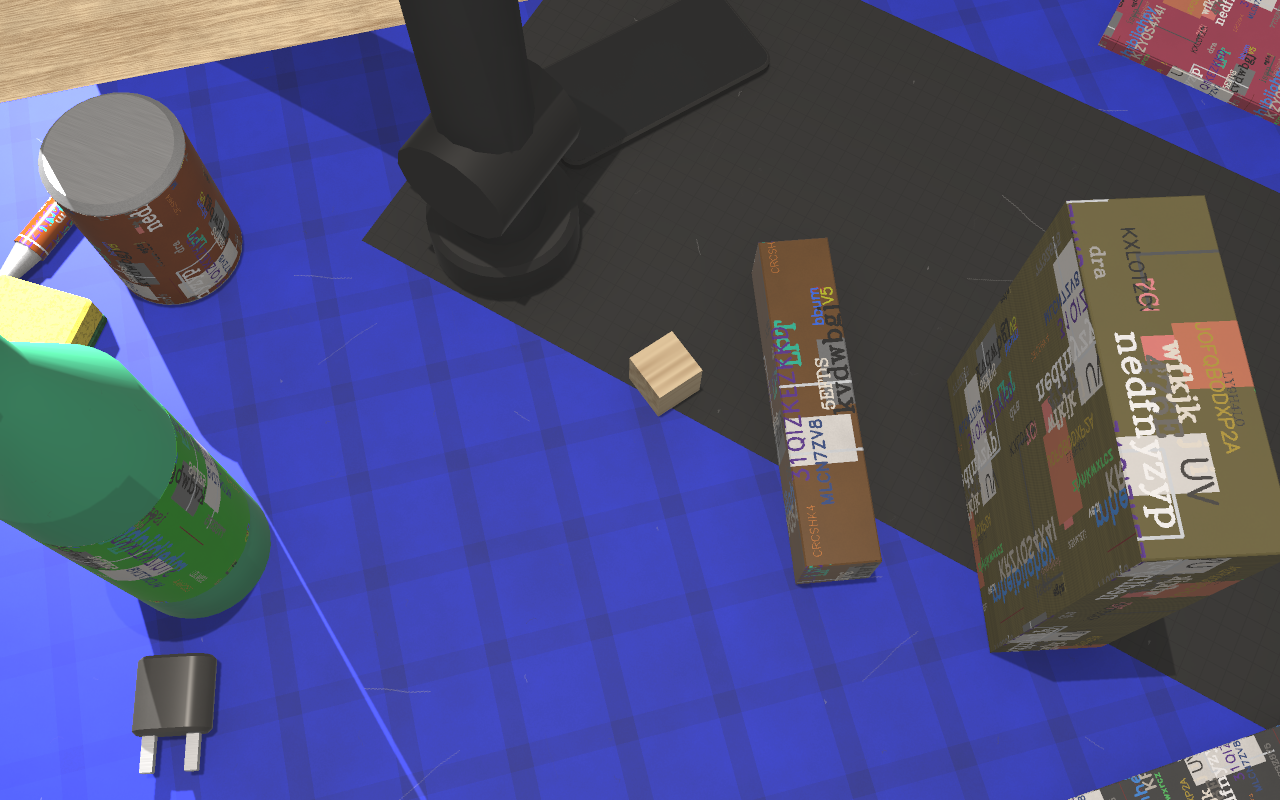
[INFO] camera-to-block at (665, 373) distance: 663 millimeters
[INFO] the surface at (710, 36)/the can at (141, 197) farther from lens: The surface at (710, 36)
[INFO] the box at (1112, 431) camera depth: 473 millimeters
[INFO] depth to the surface at (224, 452): 673 millimeters
[INFO] est. distance the can at (141, 197) to the block at (665, 373): 284 millimeters
[INFO] distance camera to the plug at (174, 704): 602 millimeters
